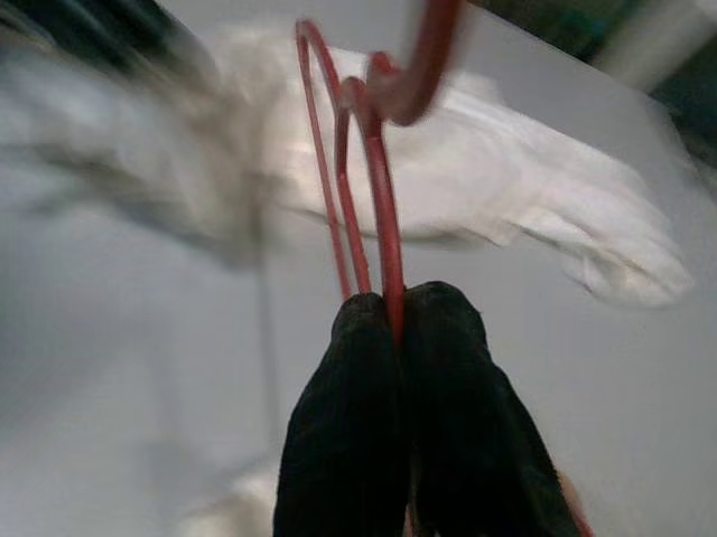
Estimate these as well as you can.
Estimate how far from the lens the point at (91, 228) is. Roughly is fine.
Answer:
approximately 23 cm
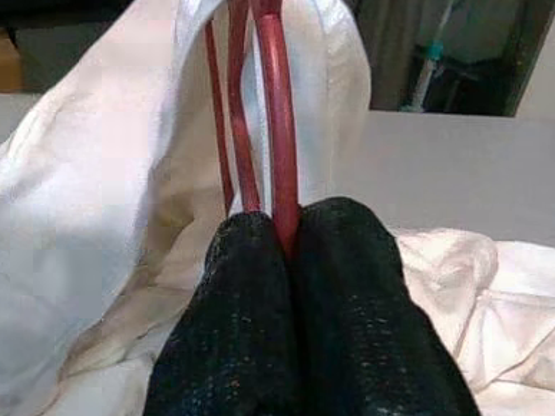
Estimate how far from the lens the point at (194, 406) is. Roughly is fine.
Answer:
approximately 6 cm
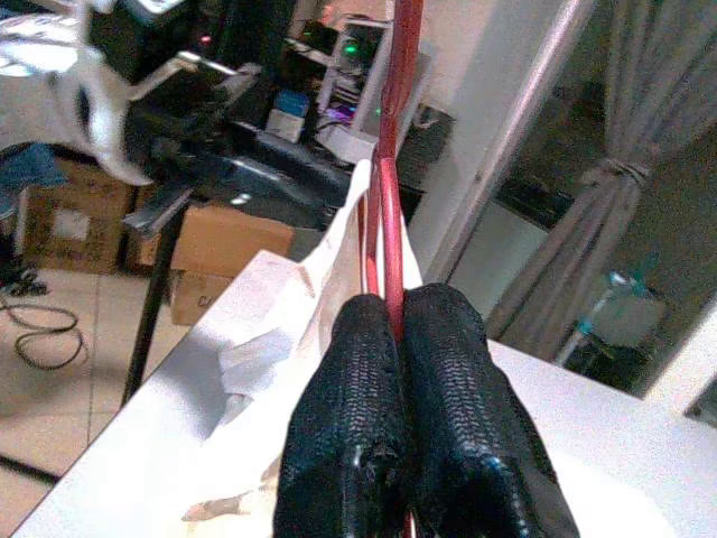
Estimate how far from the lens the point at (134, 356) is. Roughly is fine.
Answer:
approximately 78 cm
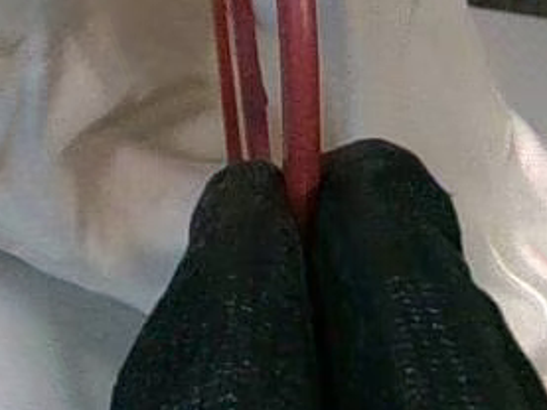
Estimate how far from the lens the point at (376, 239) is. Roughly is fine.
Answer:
approximately 8 cm
